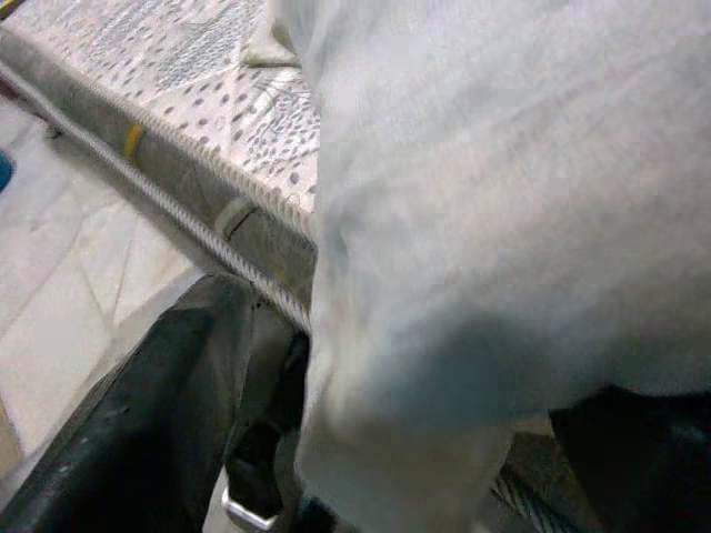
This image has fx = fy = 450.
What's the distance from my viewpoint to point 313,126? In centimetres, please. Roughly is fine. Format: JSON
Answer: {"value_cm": 26}
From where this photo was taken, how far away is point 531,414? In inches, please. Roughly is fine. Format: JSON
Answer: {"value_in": 3}
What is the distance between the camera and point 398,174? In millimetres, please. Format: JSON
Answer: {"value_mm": 69}
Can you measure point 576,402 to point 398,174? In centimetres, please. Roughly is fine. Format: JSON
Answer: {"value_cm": 4}
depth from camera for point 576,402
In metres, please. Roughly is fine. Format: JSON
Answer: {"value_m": 0.07}
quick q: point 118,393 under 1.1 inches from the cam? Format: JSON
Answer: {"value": false}
